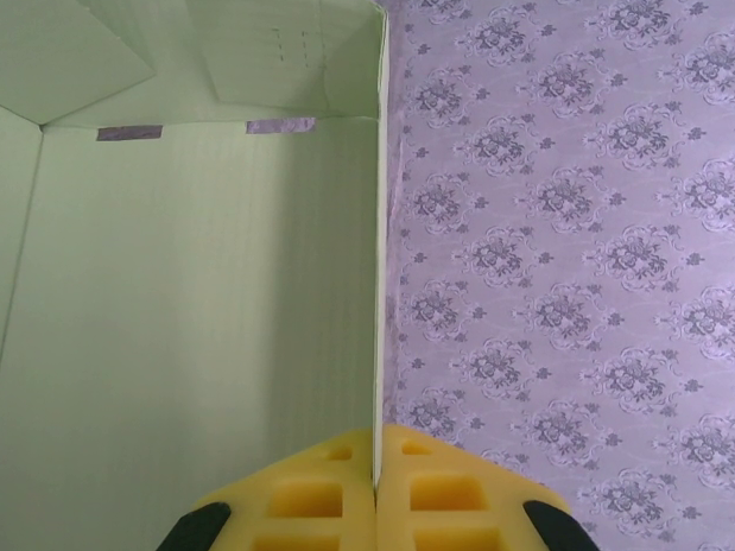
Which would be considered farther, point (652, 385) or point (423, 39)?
point (423, 39)

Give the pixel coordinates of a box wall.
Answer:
[191,311]

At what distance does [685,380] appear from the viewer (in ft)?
1.397

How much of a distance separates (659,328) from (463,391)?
0.198 m

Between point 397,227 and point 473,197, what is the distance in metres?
0.092

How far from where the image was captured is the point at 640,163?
1.447 feet

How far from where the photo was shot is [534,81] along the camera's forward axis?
18.64 inches

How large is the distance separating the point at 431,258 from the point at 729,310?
0.279 m

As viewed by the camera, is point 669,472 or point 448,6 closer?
point 669,472

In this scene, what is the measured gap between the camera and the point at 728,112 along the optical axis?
41.9 centimetres

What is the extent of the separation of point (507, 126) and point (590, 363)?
10.04 inches

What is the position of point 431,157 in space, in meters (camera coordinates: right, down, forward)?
(0.070, -0.130, 0.507)

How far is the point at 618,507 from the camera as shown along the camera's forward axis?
0.442 metres

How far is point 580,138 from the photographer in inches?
18.07

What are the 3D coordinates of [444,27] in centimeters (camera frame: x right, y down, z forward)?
(8.5, -27.2, 50.4)

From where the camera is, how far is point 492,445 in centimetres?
48.1

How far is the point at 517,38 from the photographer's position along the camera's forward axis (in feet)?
1.574
